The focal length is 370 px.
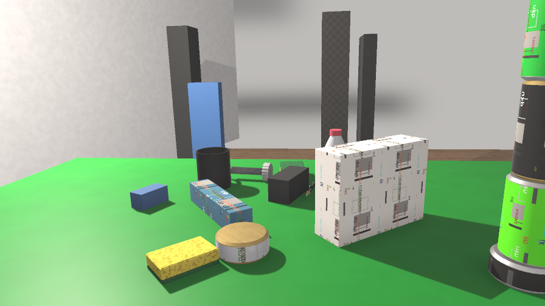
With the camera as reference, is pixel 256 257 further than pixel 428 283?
Yes

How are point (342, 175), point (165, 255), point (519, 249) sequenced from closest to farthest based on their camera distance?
1. point (519, 249)
2. point (165, 255)
3. point (342, 175)

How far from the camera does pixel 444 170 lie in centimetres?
101.7

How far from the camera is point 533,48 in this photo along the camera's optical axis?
0.43m

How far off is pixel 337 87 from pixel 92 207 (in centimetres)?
157.4

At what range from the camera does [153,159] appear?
1.23m

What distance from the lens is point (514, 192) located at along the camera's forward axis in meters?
0.47

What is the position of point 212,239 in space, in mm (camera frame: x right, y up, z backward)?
(-104, -150, -644)

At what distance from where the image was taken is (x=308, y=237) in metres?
0.64

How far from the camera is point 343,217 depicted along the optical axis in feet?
1.96

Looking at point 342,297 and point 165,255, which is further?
point 165,255

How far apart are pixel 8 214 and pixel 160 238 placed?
0.38 m

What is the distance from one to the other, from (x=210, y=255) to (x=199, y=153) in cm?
37.5

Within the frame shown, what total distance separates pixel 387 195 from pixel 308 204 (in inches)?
7.77

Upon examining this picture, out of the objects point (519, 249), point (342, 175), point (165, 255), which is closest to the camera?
point (519, 249)

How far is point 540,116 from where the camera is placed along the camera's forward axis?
1.428ft

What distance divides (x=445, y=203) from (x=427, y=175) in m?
0.21

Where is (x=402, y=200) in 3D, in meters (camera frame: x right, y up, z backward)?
(0.235, -0.086, -0.668)

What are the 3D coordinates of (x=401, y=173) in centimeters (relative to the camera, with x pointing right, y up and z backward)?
(22.6, -3.6, -65.1)

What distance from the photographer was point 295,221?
0.71m

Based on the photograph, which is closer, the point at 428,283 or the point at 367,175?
the point at 428,283

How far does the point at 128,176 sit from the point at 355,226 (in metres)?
0.68

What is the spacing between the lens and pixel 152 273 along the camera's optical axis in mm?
536
